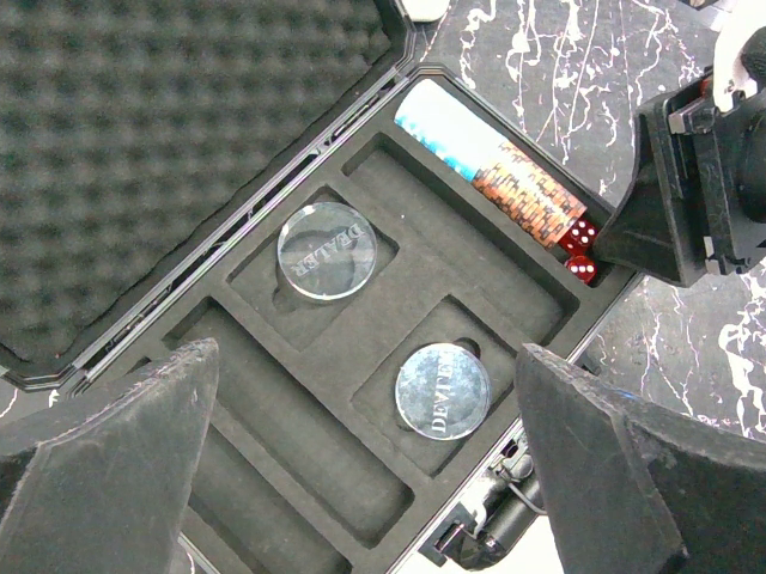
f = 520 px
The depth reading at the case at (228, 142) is 31.1 cm.
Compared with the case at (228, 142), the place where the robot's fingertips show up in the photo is lower.
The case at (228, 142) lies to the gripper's left.
